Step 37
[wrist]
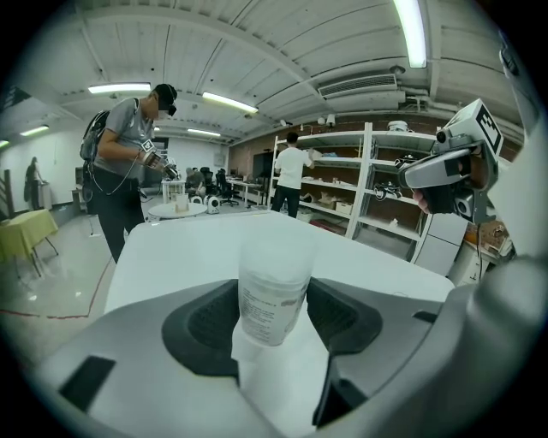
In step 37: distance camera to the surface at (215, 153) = 5.6 m
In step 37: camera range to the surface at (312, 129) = 2.4 m
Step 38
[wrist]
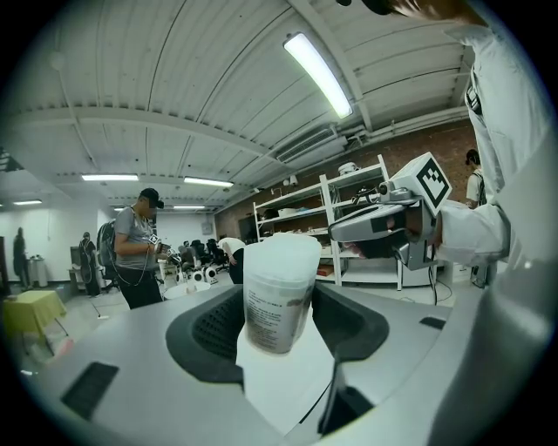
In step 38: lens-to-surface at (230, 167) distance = 3.3 m
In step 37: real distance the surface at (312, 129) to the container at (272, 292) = 3.1 m
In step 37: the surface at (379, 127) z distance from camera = 1.8 m
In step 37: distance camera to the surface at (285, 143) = 2.9 m
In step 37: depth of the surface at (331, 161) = 2.1 m
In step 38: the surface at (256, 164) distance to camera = 3.4 m
